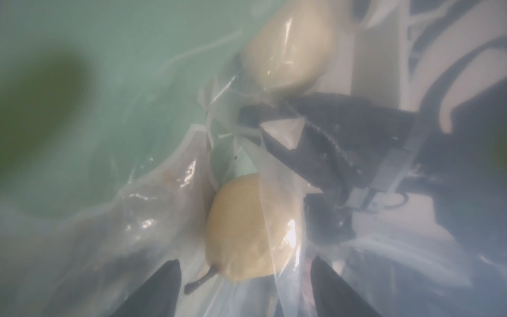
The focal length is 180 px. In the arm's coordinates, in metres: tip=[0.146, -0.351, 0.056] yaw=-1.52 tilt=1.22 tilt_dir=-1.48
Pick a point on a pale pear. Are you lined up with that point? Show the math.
Pale pear: pixel (241, 228)
Where the gripper would land, going straight down: (177, 241)
Offset right in the picture ≈ 0.015 m
Offset up in the picture ≈ 0.008 m
Picture right, in the arm's axes = (cos(yaw), sin(yaw)) = (cos(-1.52), sin(-1.52)) = (0.051, -0.999)
Picture up, in the arm's axes = (-sin(yaw), cos(yaw)) = (0.999, 0.051)
Move = offset right × picture right + offset up × picture up = 0.015 × (0.051, -0.999) + 0.008 × (0.999, 0.051) = (0.009, -0.015) m
Goal = tip + move = (0.146, -0.351) + (0.009, -0.015) = (0.155, -0.366) m
Distance to move = √(0.009² + (-0.015)²) = 0.017 m
Lined up (within 0.02 m)? 0.017 < 0.02, so yes
